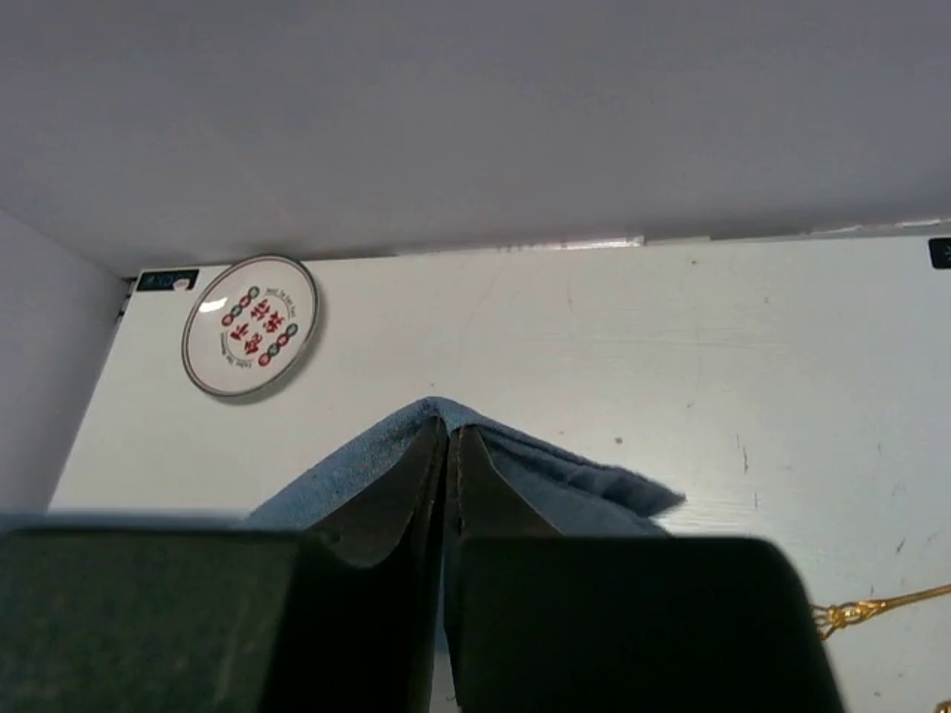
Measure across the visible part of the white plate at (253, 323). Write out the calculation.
True size ≈ 20.4 cm
Edge pixels: (196, 385), (304, 266)
Size in pixels = sqrt((304 - 196)^2 + (385 - 266)^2) = 161 px
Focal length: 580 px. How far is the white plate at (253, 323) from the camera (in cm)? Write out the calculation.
Depth = focal length * true size / size in pixels = 580 * 20.4 / 161 = 73.5 cm
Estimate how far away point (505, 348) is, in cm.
63.0
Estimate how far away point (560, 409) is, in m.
0.584
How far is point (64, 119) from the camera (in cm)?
58.8
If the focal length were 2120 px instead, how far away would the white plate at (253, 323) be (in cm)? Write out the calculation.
Depth = focal length * true size / size in pixels = 2120 * 20.4 / 161 = 268.6 cm
